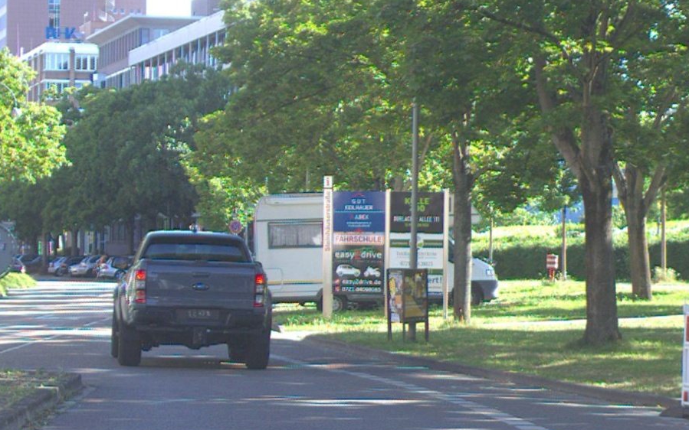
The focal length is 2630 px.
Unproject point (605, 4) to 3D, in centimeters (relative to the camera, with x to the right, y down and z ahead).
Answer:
(347, -278, 3492)

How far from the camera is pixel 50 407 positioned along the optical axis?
22909 mm

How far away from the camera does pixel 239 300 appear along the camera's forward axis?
33.7m

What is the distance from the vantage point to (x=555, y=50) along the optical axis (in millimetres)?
40102

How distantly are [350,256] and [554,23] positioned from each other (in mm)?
21211

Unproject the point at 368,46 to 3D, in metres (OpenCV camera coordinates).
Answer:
(0.45, -3.10, 48.76)

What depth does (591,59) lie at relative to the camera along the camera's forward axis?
3791cm

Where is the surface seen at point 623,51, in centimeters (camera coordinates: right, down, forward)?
(420, -245, 3963)

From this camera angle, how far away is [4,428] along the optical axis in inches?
766

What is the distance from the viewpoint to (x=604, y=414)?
24745 mm

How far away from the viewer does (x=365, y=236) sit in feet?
189

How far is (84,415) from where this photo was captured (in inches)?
882

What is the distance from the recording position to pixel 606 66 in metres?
38.2
